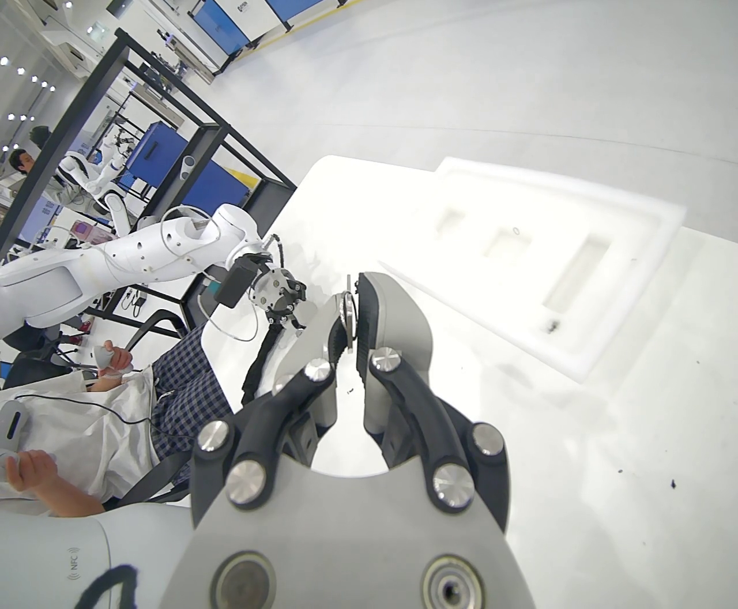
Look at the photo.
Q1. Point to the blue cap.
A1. not in frame

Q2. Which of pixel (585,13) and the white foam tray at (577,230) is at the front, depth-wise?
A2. the white foam tray at (577,230)

